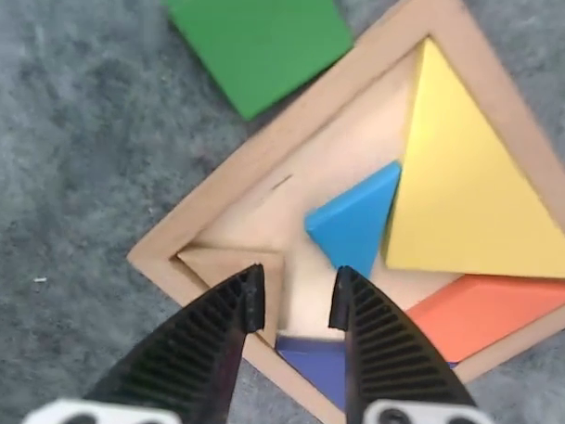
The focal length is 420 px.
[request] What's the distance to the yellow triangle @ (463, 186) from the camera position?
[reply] about 0.124 meters
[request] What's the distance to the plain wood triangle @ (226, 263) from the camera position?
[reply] about 0.142 meters
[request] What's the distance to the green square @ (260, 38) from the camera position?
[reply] about 0.111 meters
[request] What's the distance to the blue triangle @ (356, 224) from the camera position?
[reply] about 0.133 meters
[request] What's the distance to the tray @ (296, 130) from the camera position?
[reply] about 0.123 meters
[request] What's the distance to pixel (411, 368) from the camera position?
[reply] about 0.087 meters
